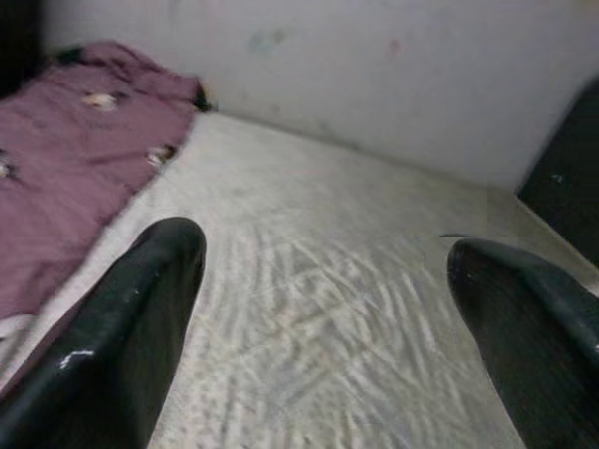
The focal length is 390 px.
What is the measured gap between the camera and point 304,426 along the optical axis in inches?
18.70

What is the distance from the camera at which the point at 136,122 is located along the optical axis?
3.351 ft

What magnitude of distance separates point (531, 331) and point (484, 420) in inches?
23.59

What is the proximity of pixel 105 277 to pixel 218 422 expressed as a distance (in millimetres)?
442

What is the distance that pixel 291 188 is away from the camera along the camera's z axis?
1033 millimetres

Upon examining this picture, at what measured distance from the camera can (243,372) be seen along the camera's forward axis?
0.517m

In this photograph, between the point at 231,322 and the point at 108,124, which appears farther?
the point at 108,124

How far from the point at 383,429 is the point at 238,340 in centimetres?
22.5

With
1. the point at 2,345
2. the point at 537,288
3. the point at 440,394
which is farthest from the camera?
the point at 440,394

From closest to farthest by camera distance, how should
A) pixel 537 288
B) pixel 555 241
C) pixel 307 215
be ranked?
1. pixel 537 288
2. pixel 307 215
3. pixel 555 241

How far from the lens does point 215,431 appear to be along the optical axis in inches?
17.39

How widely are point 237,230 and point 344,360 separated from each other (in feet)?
1.128

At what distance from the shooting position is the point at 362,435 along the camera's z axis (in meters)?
0.484

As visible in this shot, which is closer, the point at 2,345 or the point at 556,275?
the point at 556,275

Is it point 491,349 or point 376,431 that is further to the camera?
point 376,431

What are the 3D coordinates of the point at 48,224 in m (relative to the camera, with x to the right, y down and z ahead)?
(-0.395, -0.001, 0.617)

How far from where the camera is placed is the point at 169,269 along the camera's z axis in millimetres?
77

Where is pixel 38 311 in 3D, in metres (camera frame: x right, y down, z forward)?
(-0.335, 0.112, 0.504)

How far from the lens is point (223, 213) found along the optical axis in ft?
2.723

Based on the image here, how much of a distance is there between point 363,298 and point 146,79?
100.7 cm

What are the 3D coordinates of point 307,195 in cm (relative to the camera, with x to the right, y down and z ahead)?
(2.0, -7.8, 102.5)

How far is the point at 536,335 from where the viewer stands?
6.8 centimetres
